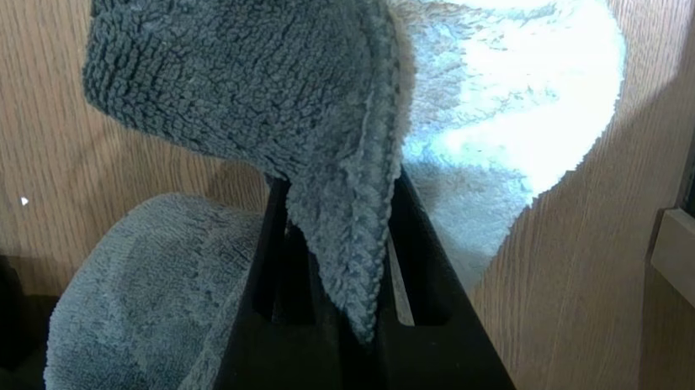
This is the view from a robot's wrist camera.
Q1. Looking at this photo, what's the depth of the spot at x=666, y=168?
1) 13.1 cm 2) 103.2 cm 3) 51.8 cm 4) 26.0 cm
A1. 3

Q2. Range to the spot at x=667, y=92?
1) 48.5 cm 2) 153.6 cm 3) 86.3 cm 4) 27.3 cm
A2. 1

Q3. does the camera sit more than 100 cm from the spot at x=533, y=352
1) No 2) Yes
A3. 1

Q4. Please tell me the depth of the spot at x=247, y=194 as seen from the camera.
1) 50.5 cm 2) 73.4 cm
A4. 1

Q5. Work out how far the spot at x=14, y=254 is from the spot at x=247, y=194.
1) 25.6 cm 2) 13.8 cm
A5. 1

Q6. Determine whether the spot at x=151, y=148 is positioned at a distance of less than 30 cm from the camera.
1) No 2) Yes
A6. 1

